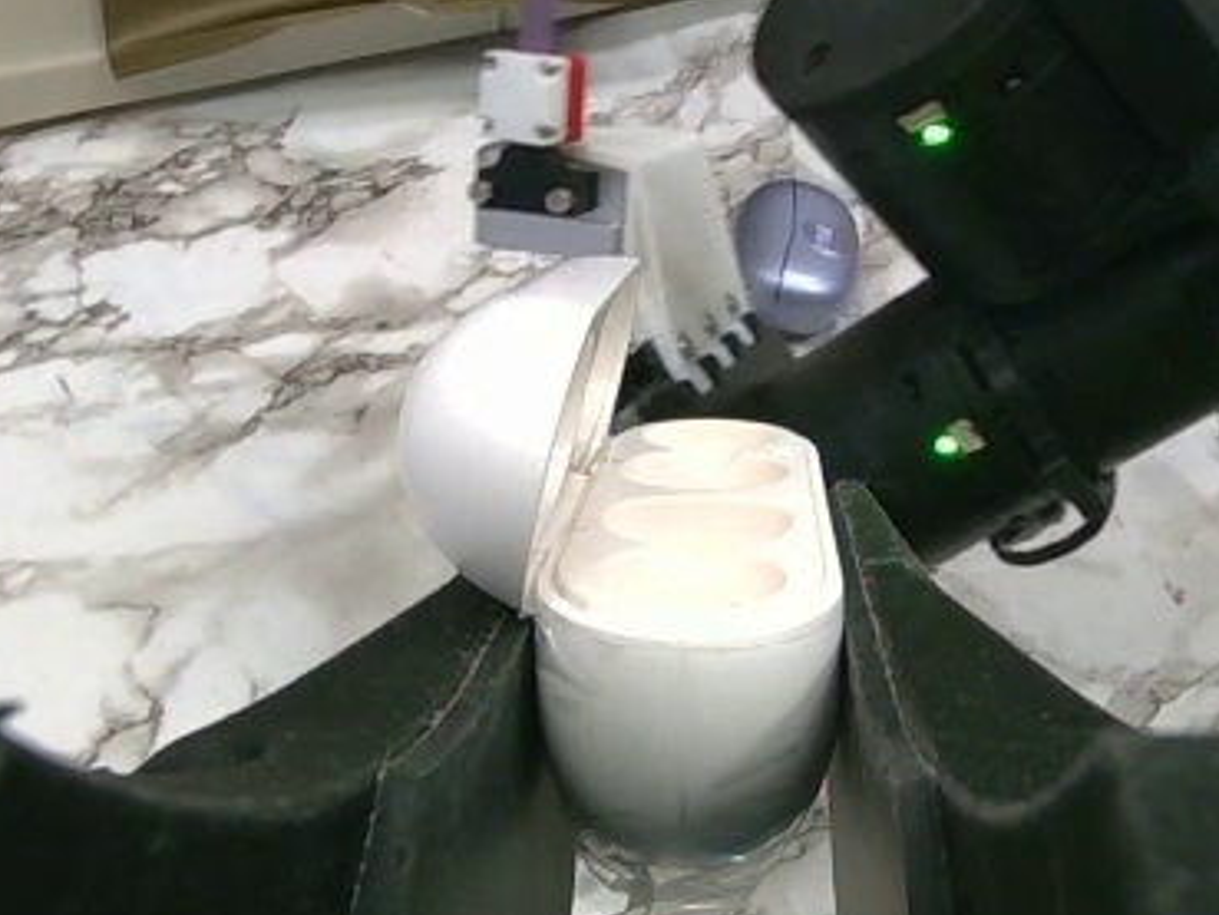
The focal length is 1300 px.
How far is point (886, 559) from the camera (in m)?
0.11
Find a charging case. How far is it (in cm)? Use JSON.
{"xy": [665, 553], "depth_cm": 10.3}
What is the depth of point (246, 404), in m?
0.39
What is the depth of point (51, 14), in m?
0.43
